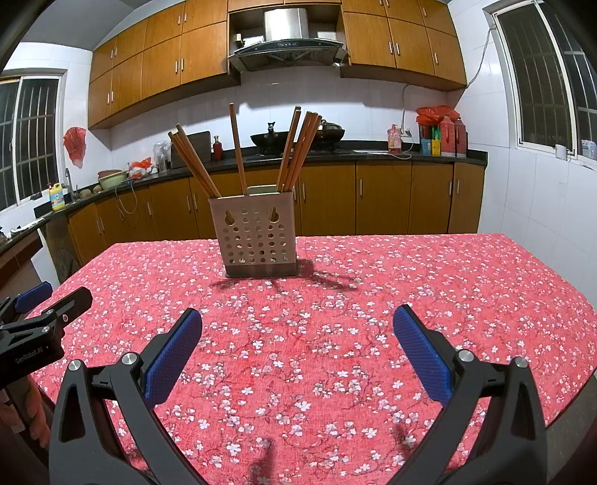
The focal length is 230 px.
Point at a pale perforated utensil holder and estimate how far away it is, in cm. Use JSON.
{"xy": [256, 246], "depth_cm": 37.1}
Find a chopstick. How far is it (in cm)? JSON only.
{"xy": [291, 140], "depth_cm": 27.8}
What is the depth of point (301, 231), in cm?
159.9
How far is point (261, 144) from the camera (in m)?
1.578
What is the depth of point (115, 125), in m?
1.704
